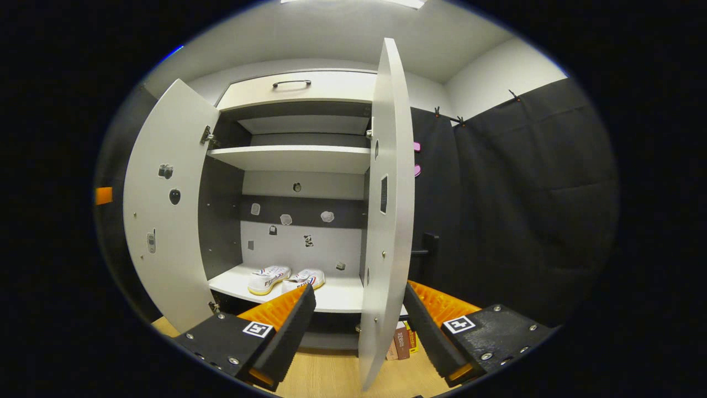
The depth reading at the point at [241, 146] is 53.9 cm.
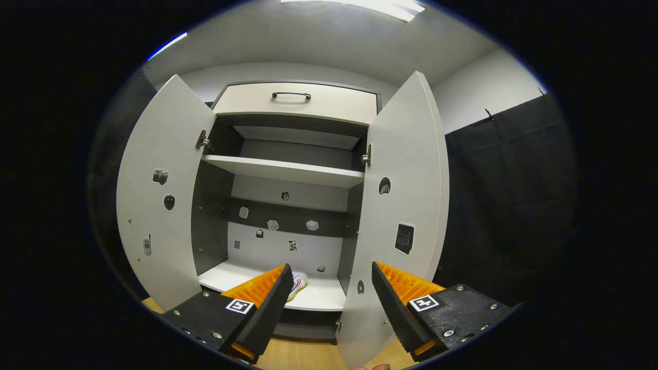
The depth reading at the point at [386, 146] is 27.2 cm.
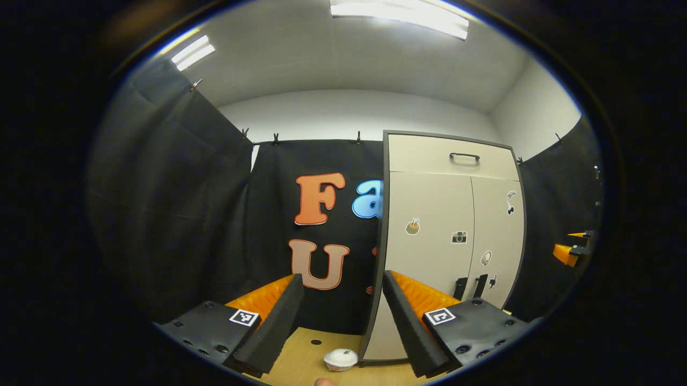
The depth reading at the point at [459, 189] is 48.8 cm.
